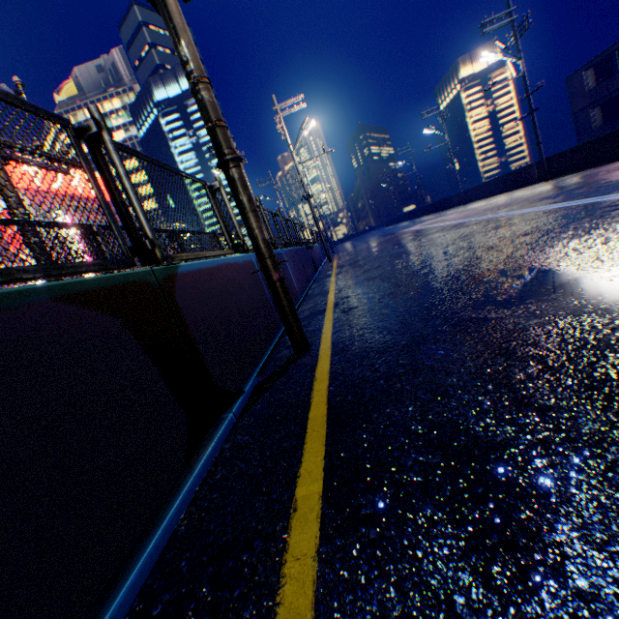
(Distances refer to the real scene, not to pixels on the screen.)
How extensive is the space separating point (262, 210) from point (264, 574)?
7017 millimetres

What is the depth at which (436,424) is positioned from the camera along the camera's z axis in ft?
5.31

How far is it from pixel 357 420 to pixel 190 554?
106 cm

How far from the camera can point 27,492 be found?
1143 mm

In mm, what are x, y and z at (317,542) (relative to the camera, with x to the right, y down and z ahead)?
(32, 912, 1213)

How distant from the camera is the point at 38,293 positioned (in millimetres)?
1428

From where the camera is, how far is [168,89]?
7956 centimetres

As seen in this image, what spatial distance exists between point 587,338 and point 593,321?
0.85ft

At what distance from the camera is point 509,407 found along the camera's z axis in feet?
5.06

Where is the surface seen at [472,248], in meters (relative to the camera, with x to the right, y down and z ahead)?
(3.25, -1.23, 6.18)

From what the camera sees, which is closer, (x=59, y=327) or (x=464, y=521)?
(x=464, y=521)

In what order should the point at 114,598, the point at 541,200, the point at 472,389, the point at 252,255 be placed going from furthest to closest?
the point at 541,200 > the point at 252,255 > the point at 472,389 > the point at 114,598

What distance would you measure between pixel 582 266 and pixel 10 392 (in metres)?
4.32

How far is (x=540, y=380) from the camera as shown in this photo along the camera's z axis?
165 cm

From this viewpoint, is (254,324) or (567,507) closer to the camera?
(567,507)

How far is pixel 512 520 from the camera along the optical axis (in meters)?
1.03

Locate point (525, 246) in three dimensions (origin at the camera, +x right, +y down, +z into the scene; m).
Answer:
(3.29, -0.96, 4.71)

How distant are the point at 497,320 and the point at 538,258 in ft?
6.41

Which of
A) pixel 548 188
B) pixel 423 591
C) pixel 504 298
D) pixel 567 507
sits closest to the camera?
pixel 423 591

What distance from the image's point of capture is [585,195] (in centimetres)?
745

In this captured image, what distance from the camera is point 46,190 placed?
1441 inches

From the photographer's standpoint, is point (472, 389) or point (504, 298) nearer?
point (472, 389)

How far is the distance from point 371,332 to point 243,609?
104 inches
